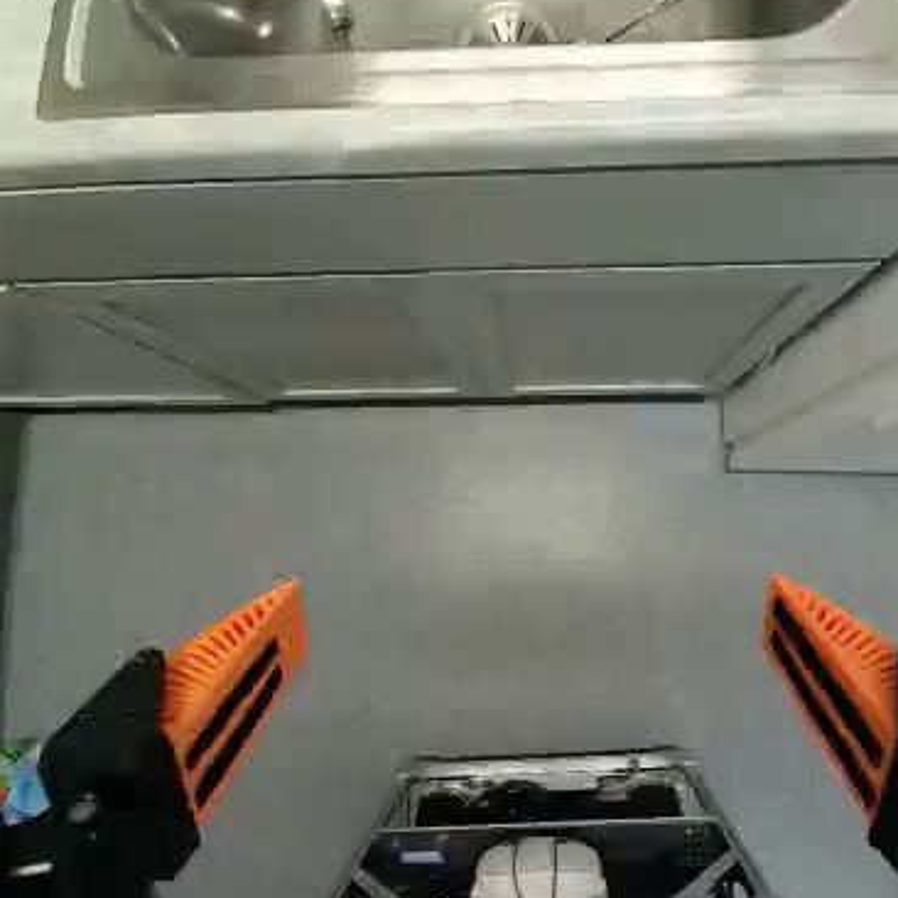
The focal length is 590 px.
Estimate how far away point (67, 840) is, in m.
0.099
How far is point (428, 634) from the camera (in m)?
1.194
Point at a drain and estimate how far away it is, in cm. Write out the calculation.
Location: (504, 23)
Edges: (469, 23), (550, 23)
Apparent span = 550 − 469 = 81 px
Real span ≈ 8.8 cm
Distance = focal length × real span / apparent span = 590 × 8.8 / 81 = 64.1 cm
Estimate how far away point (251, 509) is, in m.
1.230
